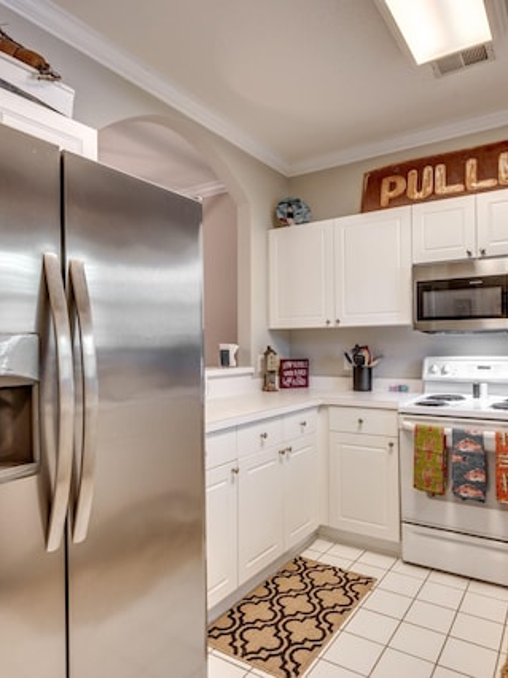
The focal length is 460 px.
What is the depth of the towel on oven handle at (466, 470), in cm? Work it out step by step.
Opposite edges: (468, 429), (468, 501)
Actual size ~ 36.1 cm
Size in pixels = 501 - 429 = 72 px
Distance from the camera = focal length * actual size / size in pixels = 460 * 36.1 / 72 = 230.6 cm
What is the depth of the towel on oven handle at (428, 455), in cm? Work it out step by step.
Opposite edges: (430, 424), (430, 495)
Actual size ~ 36.8 cm
Size in pixels = 495 - 424 = 71 px
Distance from the camera = focal length * actual size / size in pixels = 460 * 36.8 / 71 = 238.4 cm
